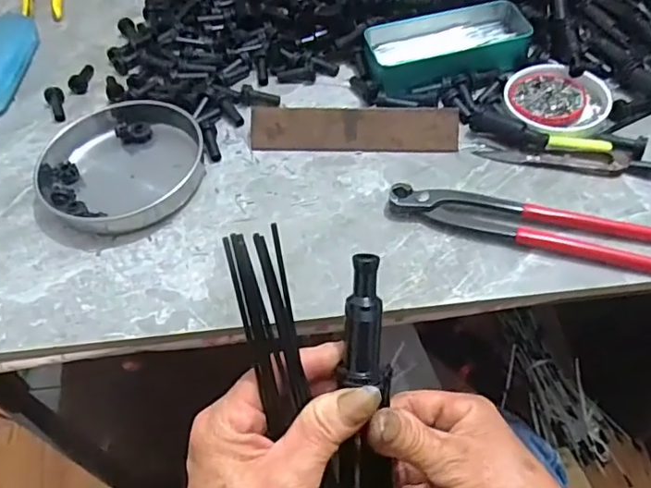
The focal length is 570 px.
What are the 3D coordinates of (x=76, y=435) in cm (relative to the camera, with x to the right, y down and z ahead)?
(-53.3, 41.0, 122.5)

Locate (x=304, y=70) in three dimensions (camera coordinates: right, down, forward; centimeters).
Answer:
(-2.0, -17.3, 56.8)

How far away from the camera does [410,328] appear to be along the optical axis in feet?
3.75

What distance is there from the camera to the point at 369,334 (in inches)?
10.95

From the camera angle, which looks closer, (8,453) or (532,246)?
(532,246)

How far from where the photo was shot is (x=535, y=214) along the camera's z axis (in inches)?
17.14

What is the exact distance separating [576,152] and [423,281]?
0.606 ft

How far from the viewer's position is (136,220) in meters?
0.47

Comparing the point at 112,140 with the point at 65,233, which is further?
the point at 112,140

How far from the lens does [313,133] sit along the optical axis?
509 mm

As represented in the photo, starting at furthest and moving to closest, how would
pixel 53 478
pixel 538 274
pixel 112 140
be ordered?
1. pixel 53 478
2. pixel 112 140
3. pixel 538 274

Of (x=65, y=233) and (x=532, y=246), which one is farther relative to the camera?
(x=65, y=233)

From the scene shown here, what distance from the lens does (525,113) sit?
499mm

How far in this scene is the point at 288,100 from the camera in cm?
56.3

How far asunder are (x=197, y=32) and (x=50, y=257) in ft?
0.99

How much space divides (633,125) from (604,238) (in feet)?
0.51

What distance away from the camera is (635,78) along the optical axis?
0.52 metres

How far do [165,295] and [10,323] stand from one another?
116mm

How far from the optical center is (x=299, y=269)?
432mm

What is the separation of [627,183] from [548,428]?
2.494 ft

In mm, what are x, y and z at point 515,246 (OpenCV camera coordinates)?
(143, 2, 427)

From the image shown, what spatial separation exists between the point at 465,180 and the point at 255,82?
0.24 m

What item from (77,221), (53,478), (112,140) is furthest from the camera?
(53,478)
